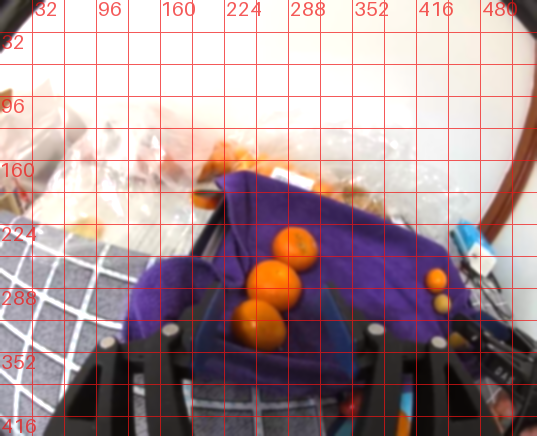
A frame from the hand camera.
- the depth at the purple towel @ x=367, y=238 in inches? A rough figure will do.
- 11 inches.
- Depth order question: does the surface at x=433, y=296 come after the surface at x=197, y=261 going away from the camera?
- Yes.
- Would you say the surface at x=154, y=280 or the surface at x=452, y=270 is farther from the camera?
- The surface at x=452, y=270.
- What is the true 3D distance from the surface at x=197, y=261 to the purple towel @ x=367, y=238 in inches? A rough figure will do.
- 9 inches.
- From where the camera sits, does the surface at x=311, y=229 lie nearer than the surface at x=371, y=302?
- No.
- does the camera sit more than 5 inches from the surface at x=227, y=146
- Yes.
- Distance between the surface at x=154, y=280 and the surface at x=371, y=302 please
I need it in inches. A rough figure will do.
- 7 inches.
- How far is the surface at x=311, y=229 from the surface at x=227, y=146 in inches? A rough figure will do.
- 7 inches.
